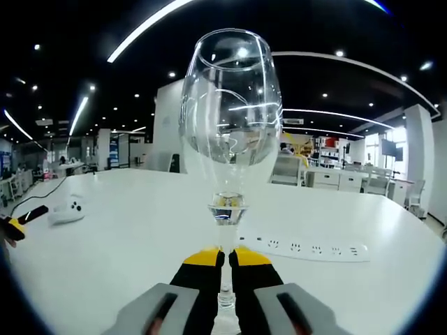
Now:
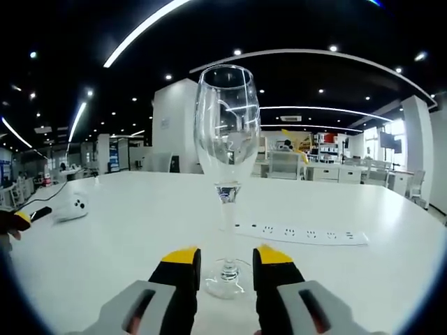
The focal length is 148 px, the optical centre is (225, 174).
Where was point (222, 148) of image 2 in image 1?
moved
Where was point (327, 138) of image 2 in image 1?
[329, 142]
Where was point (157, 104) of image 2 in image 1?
[160, 101]
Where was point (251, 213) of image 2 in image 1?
[255, 224]
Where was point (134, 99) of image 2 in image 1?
[136, 95]
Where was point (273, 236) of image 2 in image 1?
[279, 252]
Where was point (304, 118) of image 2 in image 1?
[306, 121]
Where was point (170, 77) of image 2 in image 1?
[174, 74]
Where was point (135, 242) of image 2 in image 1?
[135, 254]
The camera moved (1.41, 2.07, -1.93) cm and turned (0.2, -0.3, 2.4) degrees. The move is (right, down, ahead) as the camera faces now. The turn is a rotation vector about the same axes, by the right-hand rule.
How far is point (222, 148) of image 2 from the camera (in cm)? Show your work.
Match in image 1: it moved, so can't triangulate
Depth by eye ≈ 11.0 cm
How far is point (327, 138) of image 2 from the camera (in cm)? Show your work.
Match in image 1: (329, 142)
Lens distortion: too large to triangulate
Depth by eye ≈ 413.1 cm
